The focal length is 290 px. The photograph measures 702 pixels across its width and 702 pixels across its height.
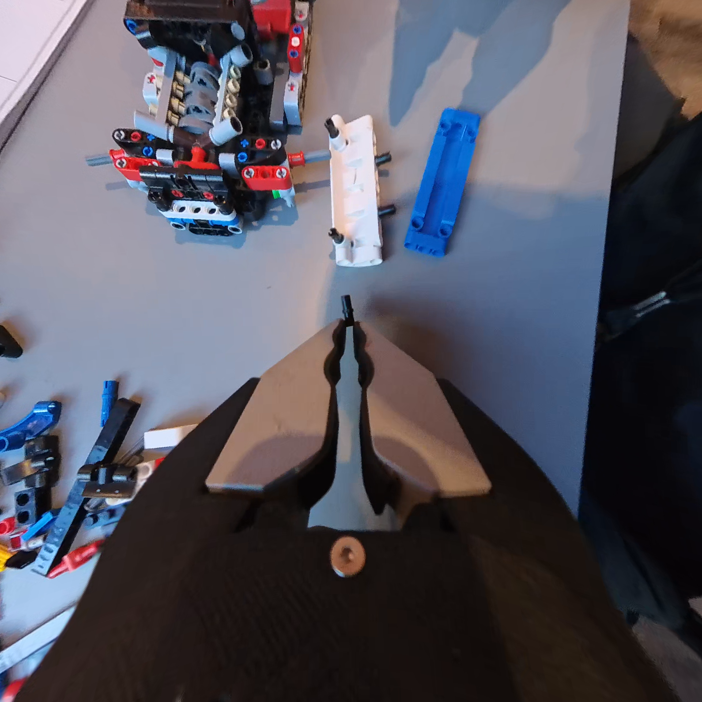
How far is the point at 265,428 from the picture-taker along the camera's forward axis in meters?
0.078

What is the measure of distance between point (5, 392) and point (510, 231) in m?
0.293

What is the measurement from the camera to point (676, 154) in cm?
17.9

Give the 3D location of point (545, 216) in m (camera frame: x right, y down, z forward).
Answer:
(0.114, -0.079, 0.173)

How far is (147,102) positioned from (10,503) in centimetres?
22.7

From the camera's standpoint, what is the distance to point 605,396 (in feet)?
0.650

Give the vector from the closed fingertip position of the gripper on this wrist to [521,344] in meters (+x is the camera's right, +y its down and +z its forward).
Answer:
(0.094, 0.012, 0.010)

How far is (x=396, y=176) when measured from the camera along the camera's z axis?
17.7 centimetres

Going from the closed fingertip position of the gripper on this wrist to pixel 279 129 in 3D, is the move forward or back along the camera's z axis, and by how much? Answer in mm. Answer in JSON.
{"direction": "forward", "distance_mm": 20}

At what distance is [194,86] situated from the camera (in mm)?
148

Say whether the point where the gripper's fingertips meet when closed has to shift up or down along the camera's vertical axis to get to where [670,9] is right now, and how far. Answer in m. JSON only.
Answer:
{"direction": "up", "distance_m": 1.126}

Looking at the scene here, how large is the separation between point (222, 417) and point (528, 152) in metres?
0.222

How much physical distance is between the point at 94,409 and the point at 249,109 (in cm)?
18.5

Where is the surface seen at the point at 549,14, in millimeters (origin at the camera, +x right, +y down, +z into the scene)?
(129, -219, 192)

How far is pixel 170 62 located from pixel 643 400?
315 millimetres

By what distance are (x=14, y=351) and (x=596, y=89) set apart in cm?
37.2

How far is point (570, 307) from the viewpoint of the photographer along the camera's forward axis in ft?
0.541

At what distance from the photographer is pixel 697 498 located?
162 mm

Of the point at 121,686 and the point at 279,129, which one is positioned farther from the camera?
the point at 279,129

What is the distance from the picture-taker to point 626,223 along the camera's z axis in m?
0.190

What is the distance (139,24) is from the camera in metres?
0.132

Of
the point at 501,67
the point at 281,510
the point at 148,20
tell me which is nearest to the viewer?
the point at 281,510

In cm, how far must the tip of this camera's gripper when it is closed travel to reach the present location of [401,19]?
20.7

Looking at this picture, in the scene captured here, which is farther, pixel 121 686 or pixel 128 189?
pixel 128 189

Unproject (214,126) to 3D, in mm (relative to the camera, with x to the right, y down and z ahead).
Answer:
(-65, -107, 141)

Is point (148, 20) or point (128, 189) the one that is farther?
point (128, 189)

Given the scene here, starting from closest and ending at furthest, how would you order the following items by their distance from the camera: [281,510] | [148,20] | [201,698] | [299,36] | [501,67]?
[201,698], [281,510], [148,20], [299,36], [501,67]
